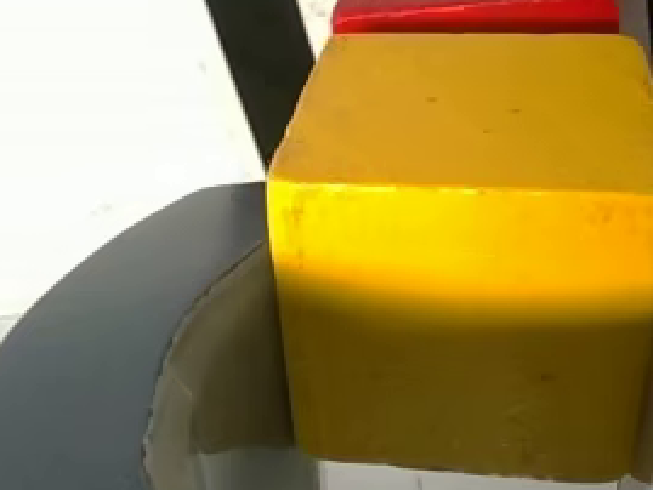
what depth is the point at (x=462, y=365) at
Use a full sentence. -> The estimated depth of the point at (x=462, y=365) from the camera is 4.0 inches.
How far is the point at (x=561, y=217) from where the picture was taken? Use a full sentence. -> Along the camera's viewing axis, the point at (x=561, y=217) is 3.6 inches out.
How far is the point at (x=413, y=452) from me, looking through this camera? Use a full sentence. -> The point at (x=413, y=452) lies at roughly 4.3 inches from the camera.
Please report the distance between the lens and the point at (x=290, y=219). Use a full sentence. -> The point at (x=290, y=219) is at a depth of 3.8 inches.
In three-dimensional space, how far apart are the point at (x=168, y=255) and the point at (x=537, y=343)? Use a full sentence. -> The point at (x=168, y=255) and the point at (x=537, y=343) are 1.6 inches apart.
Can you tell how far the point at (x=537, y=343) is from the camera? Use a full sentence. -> The camera's distance to the point at (x=537, y=343) comes out to 3.9 inches.
